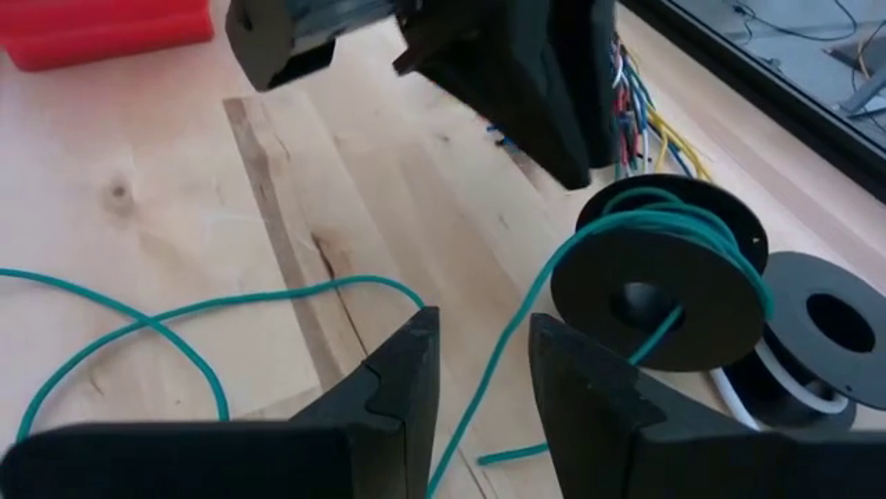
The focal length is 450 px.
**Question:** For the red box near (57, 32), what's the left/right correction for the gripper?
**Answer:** Maybe 19.6 cm to the left.

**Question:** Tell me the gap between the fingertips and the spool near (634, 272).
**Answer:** About 6.1 cm from the spool near (634, 272).

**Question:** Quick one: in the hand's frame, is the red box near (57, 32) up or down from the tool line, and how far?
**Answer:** It's 7.9 cm up.

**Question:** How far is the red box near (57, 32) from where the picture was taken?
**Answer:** I'd estimate 21.2 cm.

